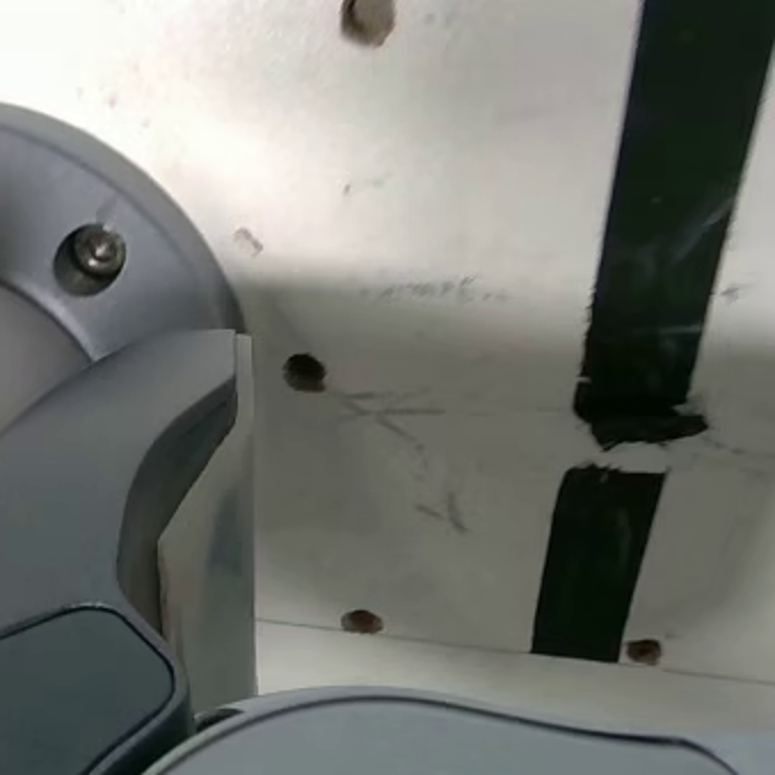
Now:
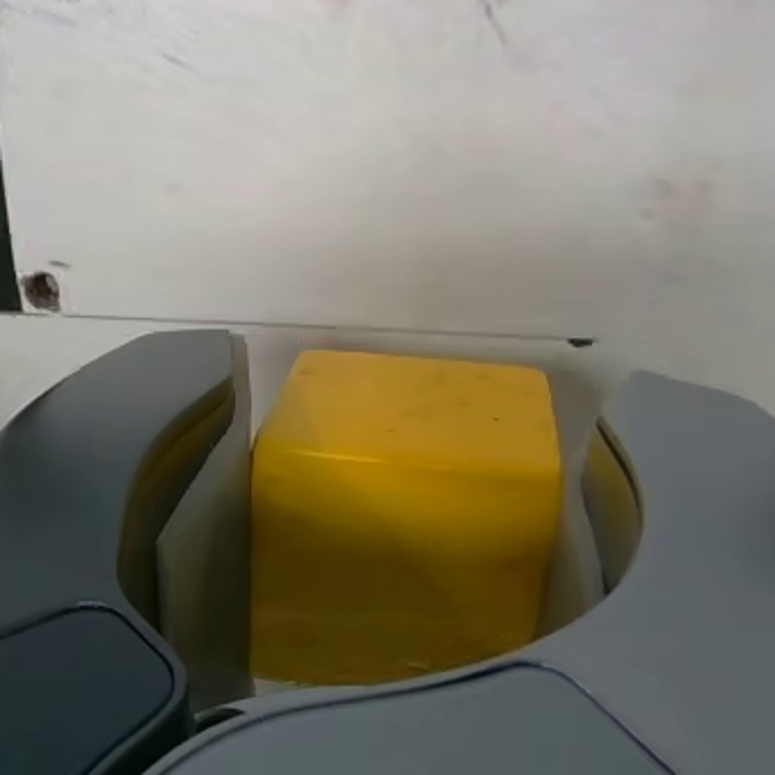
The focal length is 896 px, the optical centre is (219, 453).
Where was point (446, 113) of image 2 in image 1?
out of view
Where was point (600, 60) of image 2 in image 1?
out of view
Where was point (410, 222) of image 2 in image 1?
out of view
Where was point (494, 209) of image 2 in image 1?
out of view
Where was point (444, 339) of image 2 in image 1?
out of view
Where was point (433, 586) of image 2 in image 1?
out of view
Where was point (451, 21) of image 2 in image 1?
out of view
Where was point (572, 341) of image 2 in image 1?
out of view
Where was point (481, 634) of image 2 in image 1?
out of view
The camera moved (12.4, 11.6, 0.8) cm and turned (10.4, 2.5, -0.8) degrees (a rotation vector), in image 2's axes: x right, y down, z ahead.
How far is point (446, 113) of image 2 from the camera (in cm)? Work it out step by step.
In image 1: out of view, so can't triangulate
Estimated depth ≈ 15.8 cm
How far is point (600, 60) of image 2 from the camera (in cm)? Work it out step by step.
In image 1: out of view, so can't triangulate
Estimated depth ≈ 15.0 cm
